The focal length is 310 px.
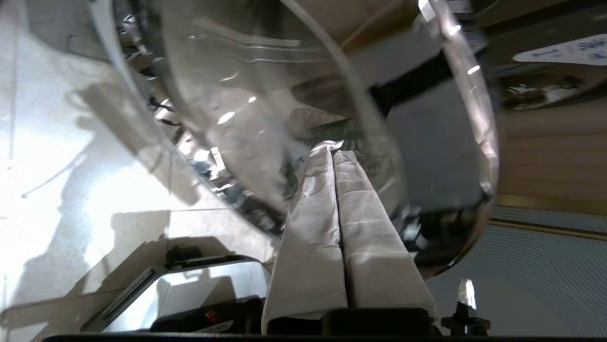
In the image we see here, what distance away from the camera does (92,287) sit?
0.776m

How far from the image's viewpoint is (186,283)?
27.47 inches

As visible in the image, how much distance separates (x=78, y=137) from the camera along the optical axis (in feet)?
2.530

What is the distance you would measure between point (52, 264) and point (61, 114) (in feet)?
1.161

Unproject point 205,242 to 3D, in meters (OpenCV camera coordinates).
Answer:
(-0.292, 0.213, 0.962)

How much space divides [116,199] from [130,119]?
0.216 meters

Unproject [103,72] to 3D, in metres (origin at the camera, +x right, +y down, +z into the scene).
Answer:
(-0.474, -0.241, 0.753)

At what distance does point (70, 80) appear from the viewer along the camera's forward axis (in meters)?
0.764

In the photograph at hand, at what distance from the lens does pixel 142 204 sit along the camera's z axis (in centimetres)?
85.7

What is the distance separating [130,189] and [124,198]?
0.028m

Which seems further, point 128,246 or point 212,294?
point 128,246

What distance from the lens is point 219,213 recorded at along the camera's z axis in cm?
99.5

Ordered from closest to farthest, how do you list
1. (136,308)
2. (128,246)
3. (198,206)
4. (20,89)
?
1. (136,308)
2. (20,89)
3. (128,246)
4. (198,206)

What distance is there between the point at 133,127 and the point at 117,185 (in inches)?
6.32

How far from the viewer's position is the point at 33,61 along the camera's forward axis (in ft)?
2.341

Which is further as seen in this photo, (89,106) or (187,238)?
(187,238)

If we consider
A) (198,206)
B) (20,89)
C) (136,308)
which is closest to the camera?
(136,308)

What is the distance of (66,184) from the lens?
0.753m

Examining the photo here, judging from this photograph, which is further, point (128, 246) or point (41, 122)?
point (128, 246)

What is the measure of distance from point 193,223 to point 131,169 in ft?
0.752

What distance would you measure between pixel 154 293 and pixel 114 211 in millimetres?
280

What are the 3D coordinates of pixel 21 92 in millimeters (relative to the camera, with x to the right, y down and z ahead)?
(-628, -180, 708)

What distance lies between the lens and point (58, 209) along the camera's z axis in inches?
29.20
